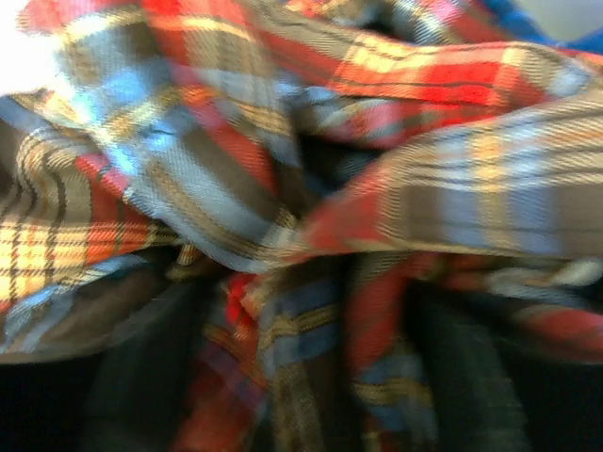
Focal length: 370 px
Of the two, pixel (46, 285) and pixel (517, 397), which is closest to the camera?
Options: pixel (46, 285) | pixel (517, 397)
pixel (517, 397)
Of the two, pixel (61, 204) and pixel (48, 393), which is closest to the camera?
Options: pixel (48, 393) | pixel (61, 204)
pixel (48, 393)
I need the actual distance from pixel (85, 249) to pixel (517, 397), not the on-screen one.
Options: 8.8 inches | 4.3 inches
4.3 inches
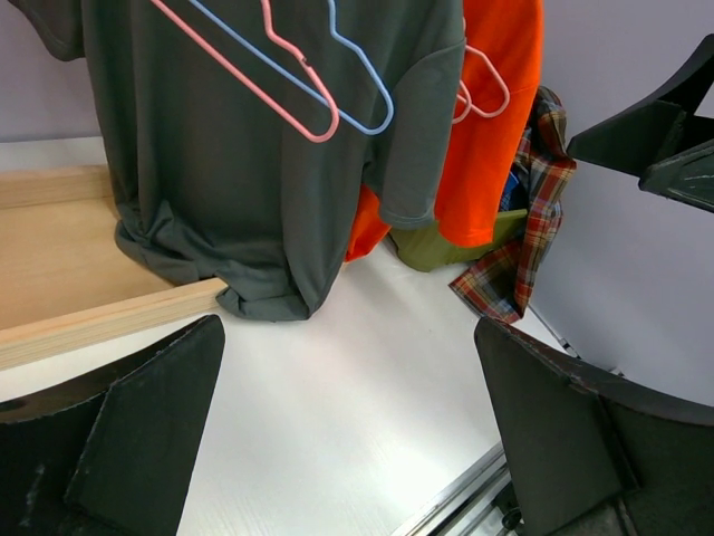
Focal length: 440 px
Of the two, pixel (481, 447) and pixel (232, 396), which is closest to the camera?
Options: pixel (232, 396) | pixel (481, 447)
pixel (232, 396)
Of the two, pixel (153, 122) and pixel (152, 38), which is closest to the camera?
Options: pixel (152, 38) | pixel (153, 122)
pixel (152, 38)
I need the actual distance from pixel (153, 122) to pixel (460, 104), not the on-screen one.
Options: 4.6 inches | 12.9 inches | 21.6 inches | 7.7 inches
12.9 inches
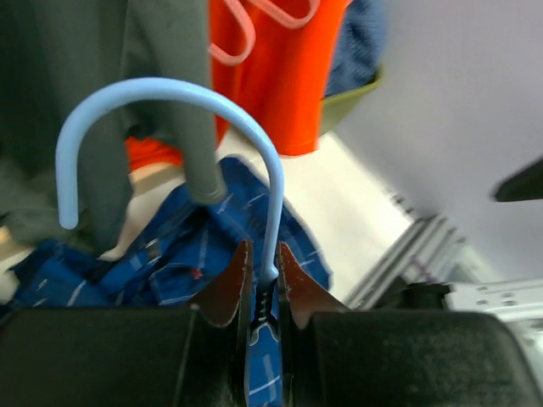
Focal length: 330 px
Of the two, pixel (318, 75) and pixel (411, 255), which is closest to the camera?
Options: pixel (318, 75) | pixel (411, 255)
pixel (318, 75)
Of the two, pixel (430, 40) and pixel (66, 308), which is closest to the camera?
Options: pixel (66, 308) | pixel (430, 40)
pixel (66, 308)
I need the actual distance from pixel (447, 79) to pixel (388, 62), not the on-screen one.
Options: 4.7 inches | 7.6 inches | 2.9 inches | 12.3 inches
4.7 inches
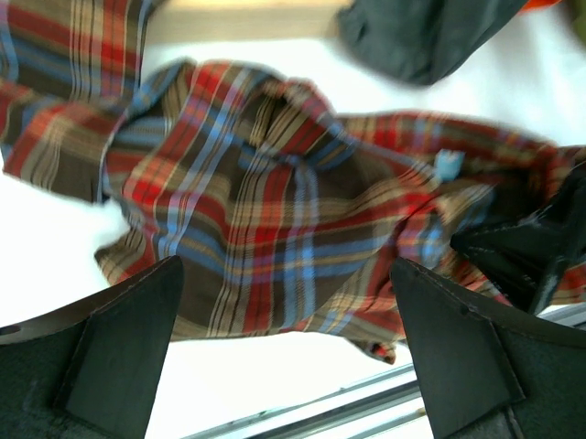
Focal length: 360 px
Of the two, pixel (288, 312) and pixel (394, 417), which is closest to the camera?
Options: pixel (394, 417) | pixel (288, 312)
pixel (288, 312)
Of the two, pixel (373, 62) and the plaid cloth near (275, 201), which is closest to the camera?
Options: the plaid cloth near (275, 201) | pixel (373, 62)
the plaid cloth near (275, 201)
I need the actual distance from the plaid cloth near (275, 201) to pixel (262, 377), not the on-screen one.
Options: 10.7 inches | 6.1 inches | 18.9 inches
6.1 inches
